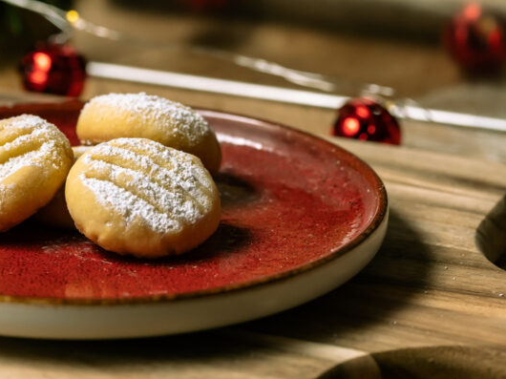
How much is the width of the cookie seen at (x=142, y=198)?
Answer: ~0.045 m.
